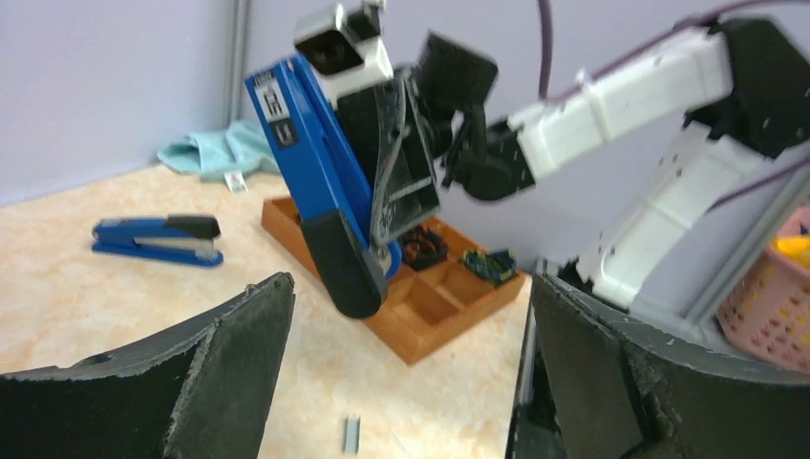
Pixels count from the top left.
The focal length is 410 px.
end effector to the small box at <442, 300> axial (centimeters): 20
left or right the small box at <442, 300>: right
